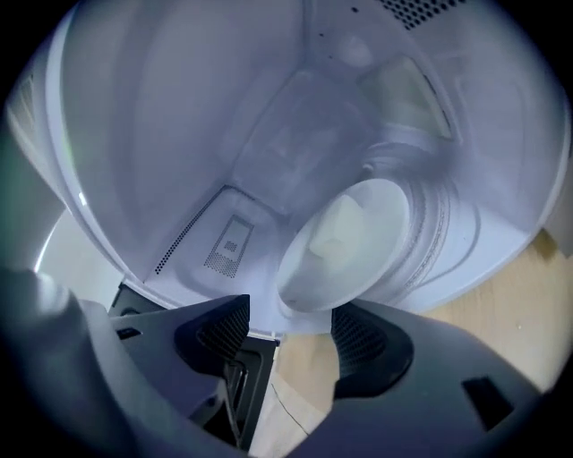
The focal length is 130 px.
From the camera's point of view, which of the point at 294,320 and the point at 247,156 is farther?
the point at 247,156

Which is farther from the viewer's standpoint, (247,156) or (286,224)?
(286,224)

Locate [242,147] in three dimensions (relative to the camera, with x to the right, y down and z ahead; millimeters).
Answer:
(-88, -162, 235)

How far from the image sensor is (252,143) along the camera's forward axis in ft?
0.760

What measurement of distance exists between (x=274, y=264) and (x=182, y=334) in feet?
0.709

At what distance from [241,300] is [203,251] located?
146 millimetres

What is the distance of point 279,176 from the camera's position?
0.284 m

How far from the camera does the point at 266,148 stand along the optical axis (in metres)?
0.241

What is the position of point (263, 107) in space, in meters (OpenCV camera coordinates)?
(-0.039, -0.202, 0.178)

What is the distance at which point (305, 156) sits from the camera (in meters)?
0.243

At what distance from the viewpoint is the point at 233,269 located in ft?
0.698

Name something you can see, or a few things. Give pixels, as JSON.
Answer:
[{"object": "glass turntable", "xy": [438, 224]}, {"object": "white bowl", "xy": [358, 258]}]

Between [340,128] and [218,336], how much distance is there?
0.296 m

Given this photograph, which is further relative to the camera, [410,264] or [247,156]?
[247,156]

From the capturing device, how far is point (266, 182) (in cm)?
29.8

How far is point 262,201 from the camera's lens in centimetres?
33.2

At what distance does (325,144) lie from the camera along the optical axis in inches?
8.62

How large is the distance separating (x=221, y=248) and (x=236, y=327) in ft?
0.568
